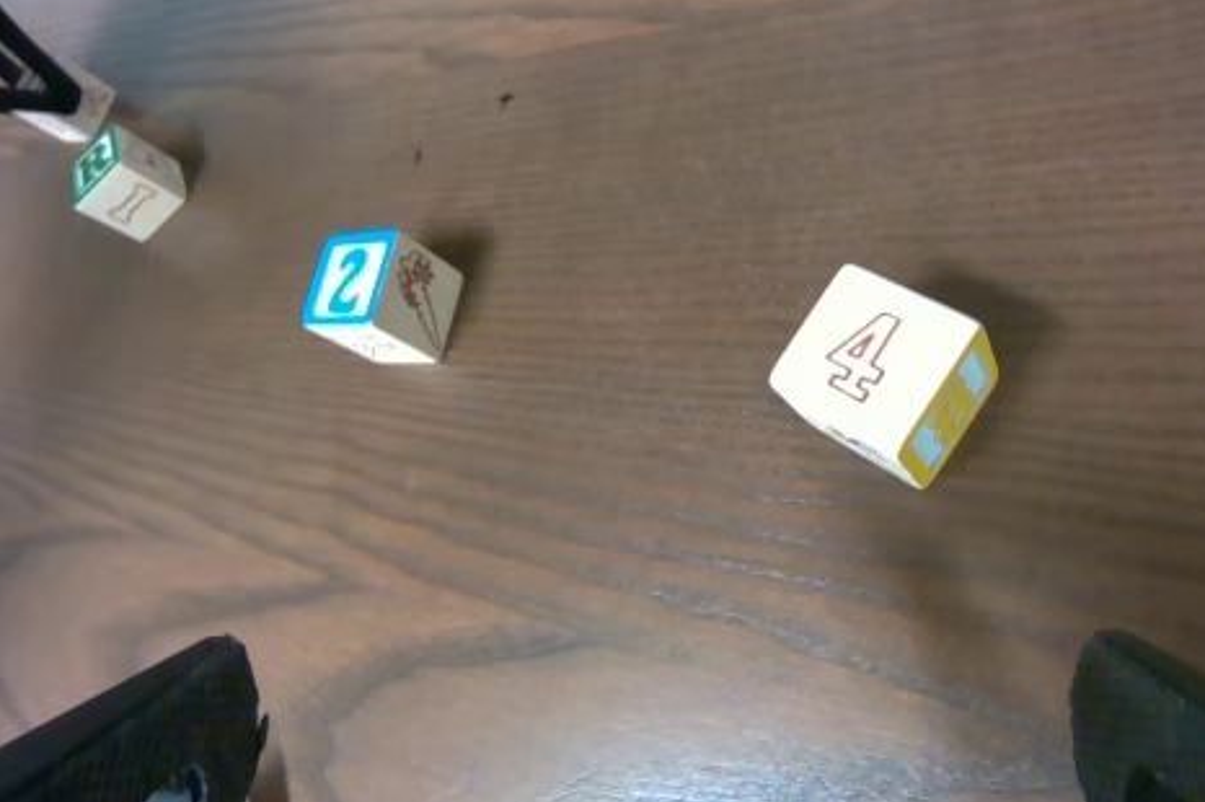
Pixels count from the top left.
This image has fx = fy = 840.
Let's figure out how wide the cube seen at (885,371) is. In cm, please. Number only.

3.8

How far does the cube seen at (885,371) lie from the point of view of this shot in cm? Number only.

15.7

